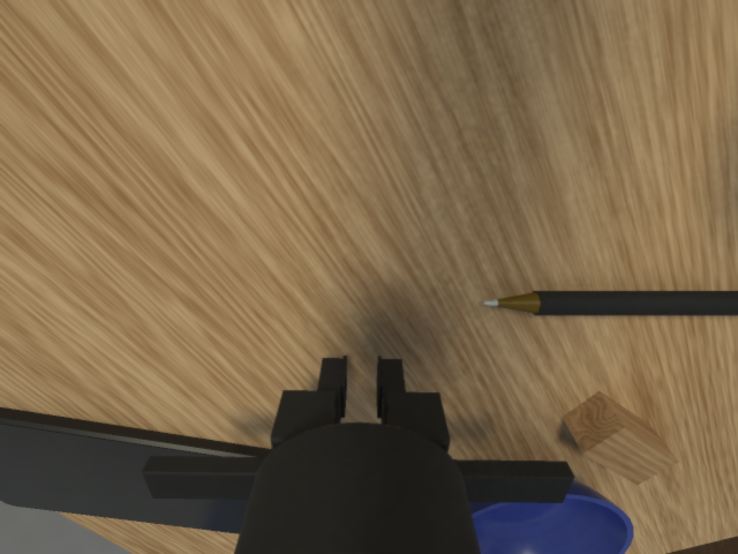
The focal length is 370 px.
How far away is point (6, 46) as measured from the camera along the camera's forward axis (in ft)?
0.35

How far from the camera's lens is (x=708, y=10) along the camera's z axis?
103 millimetres

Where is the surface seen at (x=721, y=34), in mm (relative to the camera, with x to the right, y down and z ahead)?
(101, -69, 106)

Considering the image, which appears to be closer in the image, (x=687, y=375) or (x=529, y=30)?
(x=529, y=30)

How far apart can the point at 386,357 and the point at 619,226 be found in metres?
0.10

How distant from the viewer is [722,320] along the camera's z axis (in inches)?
6.12

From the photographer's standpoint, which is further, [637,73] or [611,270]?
[611,270]

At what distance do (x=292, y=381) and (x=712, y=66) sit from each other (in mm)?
187

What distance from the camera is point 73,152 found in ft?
0.40

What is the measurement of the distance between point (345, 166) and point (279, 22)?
1.71 inches

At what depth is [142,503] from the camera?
206 millimetres

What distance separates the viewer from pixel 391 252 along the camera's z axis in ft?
0.46

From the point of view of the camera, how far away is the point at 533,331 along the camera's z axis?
0.16m

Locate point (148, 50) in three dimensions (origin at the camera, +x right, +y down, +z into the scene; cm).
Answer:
(-6.4, -6.6, 10.7)

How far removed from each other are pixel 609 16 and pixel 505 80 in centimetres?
3.1

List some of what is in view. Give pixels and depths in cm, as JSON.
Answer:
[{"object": "bowl", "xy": [554, 525], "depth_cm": 22.0}, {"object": "block", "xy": [618, 439], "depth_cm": 16.2}, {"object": "phone", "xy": [105, 471], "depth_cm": 19.1}, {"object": "pen", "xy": [623, 302], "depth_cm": 14.0}]

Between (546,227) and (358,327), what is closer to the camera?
(546,227)

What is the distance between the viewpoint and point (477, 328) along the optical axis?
0.16 metres
